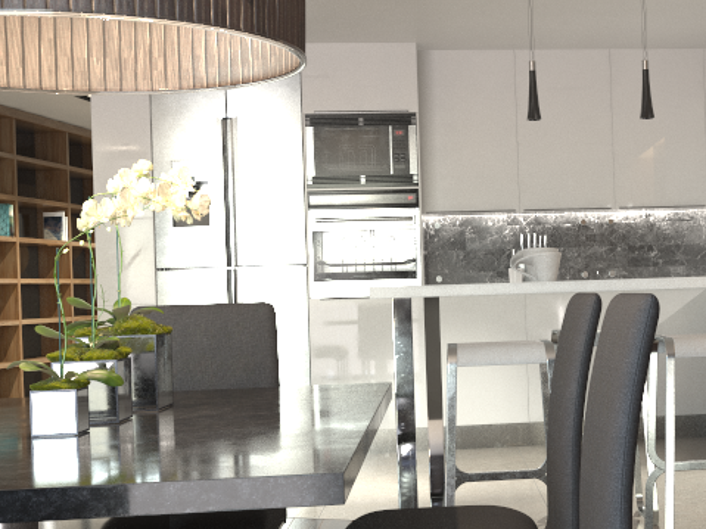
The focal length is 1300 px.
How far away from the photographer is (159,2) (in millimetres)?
2131

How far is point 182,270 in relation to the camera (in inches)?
318

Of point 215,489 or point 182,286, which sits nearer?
point 215,489

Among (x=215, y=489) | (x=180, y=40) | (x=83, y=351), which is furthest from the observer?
(x=83, y=351)

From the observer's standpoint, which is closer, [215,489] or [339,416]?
[215,489]

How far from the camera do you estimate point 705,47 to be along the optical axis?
8.13 meters

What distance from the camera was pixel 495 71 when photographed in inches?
325

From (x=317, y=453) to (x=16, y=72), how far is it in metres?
1.19

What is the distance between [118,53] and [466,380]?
572 centimetres

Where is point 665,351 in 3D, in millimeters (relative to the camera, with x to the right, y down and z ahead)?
(1002, 283, 4112)

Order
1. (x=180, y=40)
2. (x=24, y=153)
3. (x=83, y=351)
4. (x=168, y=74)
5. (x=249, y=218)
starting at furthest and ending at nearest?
(x=24, y=153) → (x=249, y=218) → (x=168, y=74) → (x=83, y=351) → (x=180, y=40)

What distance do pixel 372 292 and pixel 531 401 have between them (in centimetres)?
356

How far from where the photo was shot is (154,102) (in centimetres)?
813

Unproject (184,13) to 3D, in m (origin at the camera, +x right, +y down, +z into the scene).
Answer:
(-0.26, -0.40, 2.15)

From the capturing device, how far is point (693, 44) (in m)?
8.04

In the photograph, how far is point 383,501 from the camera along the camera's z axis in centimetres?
616

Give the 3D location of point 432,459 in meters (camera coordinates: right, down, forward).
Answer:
(0.31, 0.77, 5.18)

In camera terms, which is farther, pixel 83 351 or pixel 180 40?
pixel 83 351

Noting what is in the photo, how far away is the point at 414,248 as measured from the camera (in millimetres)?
8013

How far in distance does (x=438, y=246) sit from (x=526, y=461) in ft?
6.09

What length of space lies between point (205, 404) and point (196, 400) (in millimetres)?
138

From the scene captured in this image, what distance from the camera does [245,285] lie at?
317 inches

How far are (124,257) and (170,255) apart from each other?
0.84 ft
